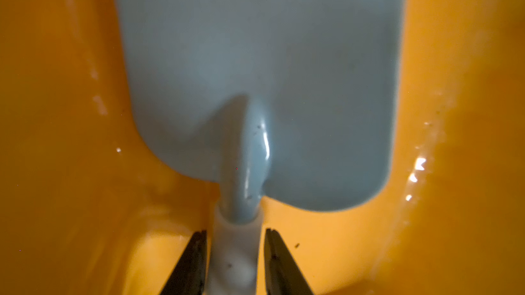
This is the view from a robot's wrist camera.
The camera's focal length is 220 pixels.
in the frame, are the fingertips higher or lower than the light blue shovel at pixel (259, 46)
lower
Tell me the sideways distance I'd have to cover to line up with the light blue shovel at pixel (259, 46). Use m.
right 0.007 m
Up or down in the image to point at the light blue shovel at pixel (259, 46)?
up
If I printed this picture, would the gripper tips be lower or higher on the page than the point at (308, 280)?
higher
